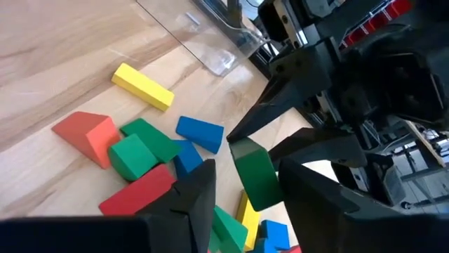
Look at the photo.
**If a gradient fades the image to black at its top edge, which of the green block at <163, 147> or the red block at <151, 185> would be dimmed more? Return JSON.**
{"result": "the green block"}

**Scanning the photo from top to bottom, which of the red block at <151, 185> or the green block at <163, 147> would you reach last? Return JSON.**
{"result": "the red block"}

